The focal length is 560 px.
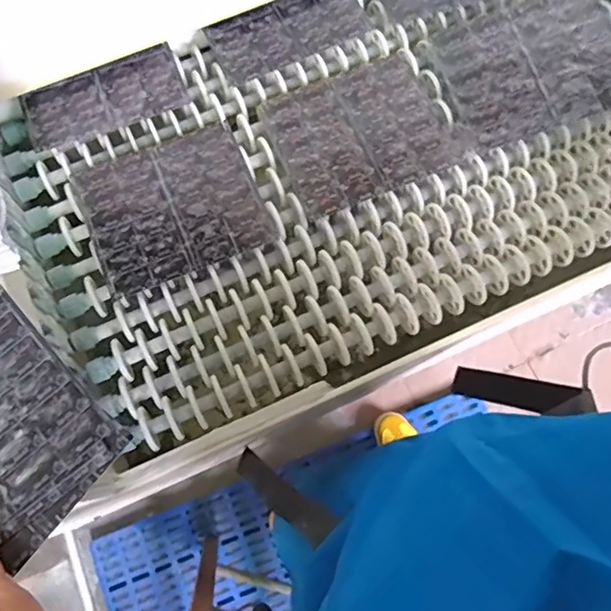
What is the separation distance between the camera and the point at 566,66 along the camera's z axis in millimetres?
592

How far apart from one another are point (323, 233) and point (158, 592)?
114.4 centimetres

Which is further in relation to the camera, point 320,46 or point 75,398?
point 320,46

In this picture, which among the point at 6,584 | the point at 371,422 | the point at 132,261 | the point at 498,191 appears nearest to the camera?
the point at 6,584

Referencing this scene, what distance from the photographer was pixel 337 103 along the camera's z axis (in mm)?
588

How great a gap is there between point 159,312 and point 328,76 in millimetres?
316

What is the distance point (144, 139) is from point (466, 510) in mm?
486

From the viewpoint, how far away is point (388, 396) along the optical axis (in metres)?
1.468

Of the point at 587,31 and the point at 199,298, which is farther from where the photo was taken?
the point at 587,31

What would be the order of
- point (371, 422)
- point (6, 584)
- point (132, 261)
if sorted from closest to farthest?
point (6, 584) < point (132, 261) < point (371, 422)

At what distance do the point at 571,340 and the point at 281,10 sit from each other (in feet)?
4.209

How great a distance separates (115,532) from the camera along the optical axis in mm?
1366

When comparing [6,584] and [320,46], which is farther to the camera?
[320,46]

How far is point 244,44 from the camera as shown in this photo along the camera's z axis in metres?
0.607

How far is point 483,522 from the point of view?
0.842 ft

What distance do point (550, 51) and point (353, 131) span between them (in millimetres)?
219

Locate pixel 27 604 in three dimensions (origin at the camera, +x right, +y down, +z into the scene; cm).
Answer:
(-17.5, 18.8, 33.9)

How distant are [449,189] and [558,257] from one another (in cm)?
12.9

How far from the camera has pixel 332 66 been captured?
0.624 meters

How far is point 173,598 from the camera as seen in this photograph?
1.324 meters

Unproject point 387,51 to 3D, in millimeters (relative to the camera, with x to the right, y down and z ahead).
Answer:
(89, -279, 624)

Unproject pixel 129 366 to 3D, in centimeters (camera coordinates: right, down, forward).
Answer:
(-16.6, 5.8, 51.6)

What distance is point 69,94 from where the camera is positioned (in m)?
0.582
